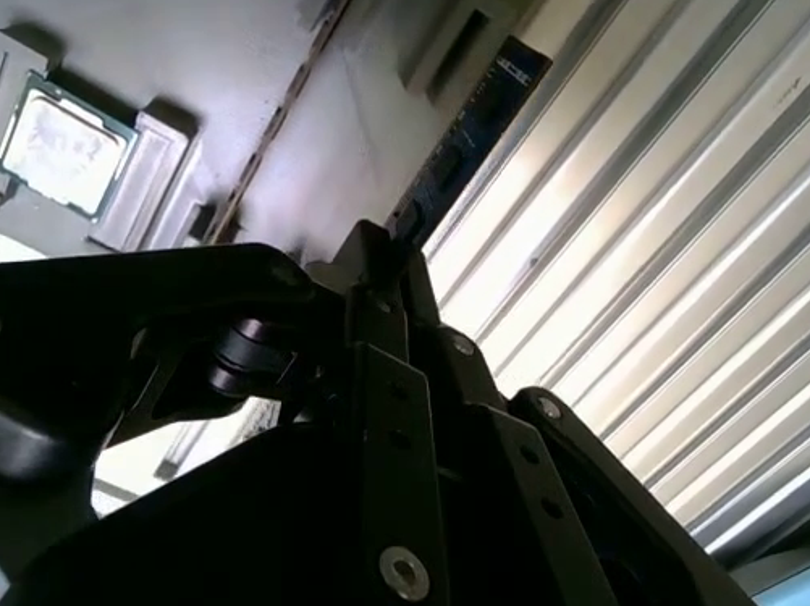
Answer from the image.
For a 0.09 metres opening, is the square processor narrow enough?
yes
